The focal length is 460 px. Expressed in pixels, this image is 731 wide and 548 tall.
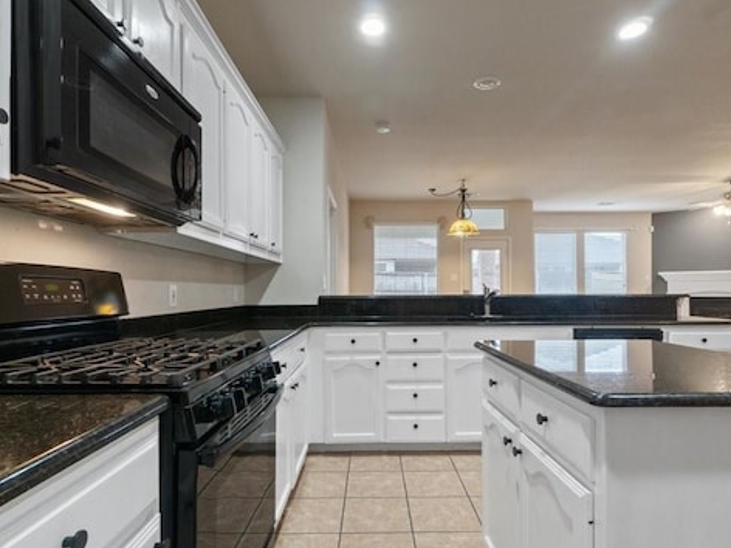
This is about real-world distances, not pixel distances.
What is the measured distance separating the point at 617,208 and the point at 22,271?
9.39 m

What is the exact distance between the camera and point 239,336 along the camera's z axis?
2.09 metres

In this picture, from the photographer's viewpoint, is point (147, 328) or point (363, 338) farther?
point (363, 338)

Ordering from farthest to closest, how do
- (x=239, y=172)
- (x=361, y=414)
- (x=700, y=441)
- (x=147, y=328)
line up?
(x=361, y=414) → (x=239, y=172) → (x=147, y=328) → (x=700, y=441)

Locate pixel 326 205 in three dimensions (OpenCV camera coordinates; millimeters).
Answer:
(-305, -537, 3666)

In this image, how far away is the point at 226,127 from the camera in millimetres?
2227

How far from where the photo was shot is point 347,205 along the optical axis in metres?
7.53

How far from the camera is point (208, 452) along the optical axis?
103cm

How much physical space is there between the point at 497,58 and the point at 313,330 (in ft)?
7.04

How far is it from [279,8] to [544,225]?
7.98 m

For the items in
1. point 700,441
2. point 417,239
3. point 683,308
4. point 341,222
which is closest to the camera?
point 700,441

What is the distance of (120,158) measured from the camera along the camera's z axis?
49.3 inches

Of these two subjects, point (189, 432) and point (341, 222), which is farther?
point (341, 222)

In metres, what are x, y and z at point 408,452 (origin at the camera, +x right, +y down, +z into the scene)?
(0.30, 1.27, 3.19)

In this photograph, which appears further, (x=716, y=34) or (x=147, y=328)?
(x=716, y=34)

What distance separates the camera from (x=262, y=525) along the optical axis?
1523 mm

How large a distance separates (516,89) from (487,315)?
1719 mm

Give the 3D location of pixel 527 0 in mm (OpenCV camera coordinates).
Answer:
(834, -1399, 2396)

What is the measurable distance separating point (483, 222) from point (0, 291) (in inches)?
302

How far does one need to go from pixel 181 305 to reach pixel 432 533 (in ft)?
5.53

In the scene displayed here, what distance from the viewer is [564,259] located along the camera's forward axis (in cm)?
936

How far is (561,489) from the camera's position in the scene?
1079mm

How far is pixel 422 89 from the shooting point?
11.3 feet
